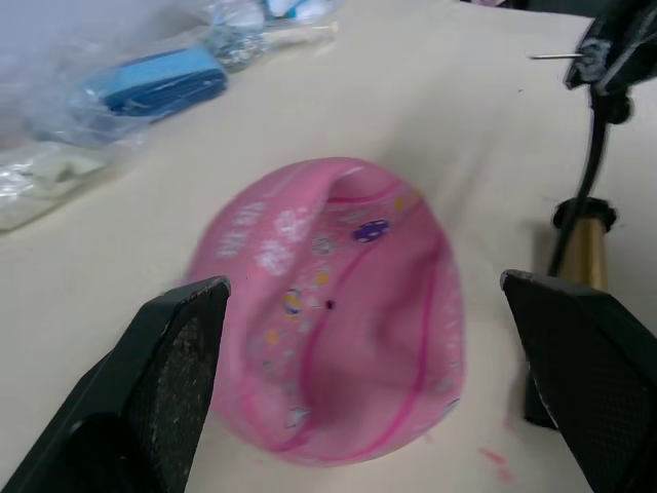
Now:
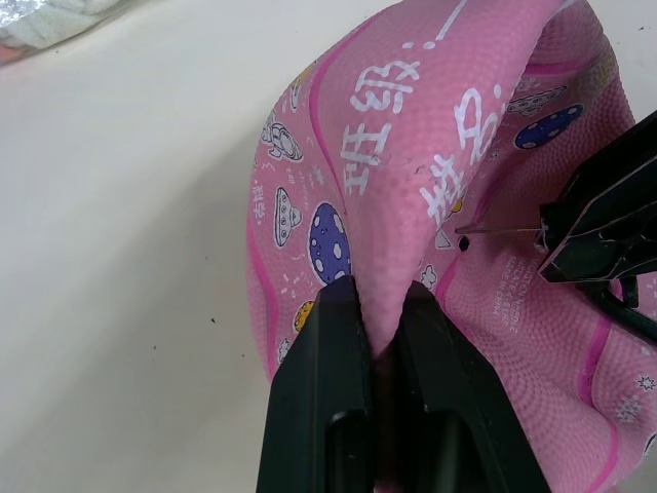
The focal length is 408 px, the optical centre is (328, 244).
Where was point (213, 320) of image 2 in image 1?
hidden
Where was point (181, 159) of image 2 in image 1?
[139, 297]
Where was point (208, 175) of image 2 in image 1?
hidden
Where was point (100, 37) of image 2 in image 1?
[59, 214]
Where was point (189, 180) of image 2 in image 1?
hidden
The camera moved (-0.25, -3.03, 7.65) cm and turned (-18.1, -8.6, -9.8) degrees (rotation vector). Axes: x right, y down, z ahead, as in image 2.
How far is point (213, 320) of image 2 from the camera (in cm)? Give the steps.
In image 1: hidden, so can't triangulate
Depth ~ 21.7 cm
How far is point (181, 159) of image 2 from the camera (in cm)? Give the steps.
In image 1: (139, 297)
Lens distortion: small
Without the rotation = (139, 297) rotated by (18.1, 8.6, 9.8) degrees = (211, 141)
Shift in x = 211 - 181 = 30 px
Pixels from centre = 211 - 328 = -117 px
Depth = (focal length * move right - pixels from centre * move ahead) / shift = (408 * (-0.25) - (-117) * 7.65) / 30 = (-102 - (-895.05)) / 30 = 793.05 / 30 = 26.4 cm
